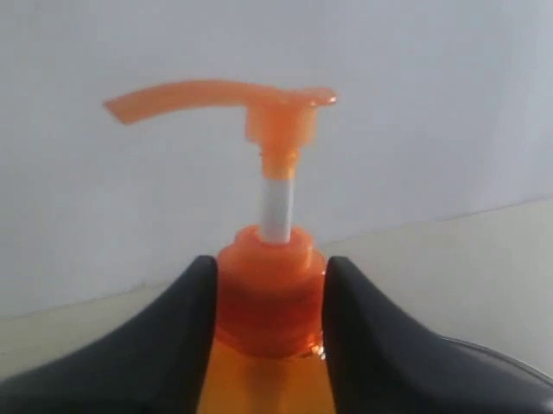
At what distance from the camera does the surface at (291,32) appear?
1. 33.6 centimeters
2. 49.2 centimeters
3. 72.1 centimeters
2
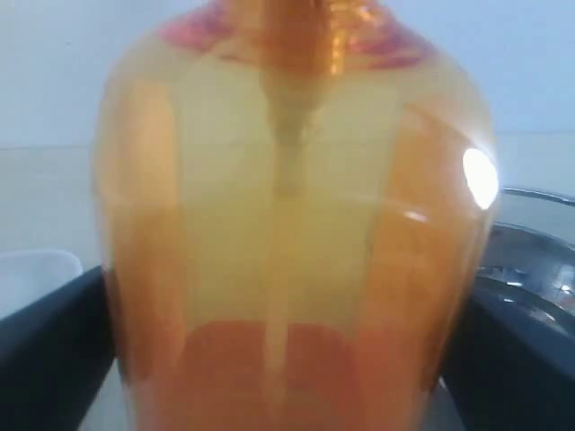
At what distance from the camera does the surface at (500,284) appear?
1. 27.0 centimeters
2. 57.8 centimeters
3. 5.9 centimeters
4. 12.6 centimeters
1
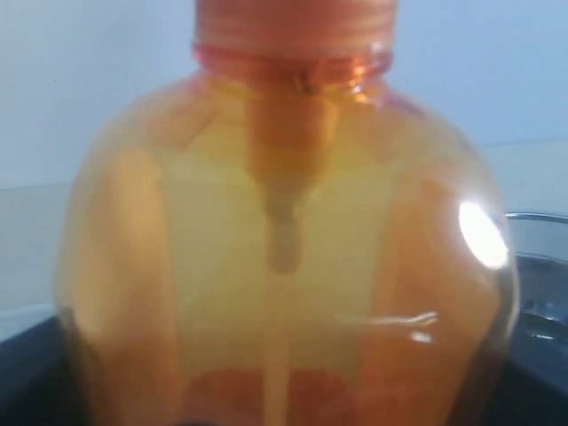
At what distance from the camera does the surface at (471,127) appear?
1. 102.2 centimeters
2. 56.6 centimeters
2
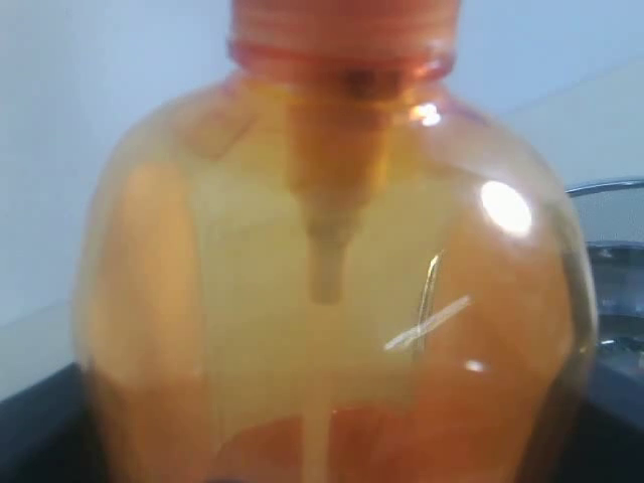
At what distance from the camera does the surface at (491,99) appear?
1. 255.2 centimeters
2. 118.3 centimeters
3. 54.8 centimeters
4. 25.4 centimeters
3
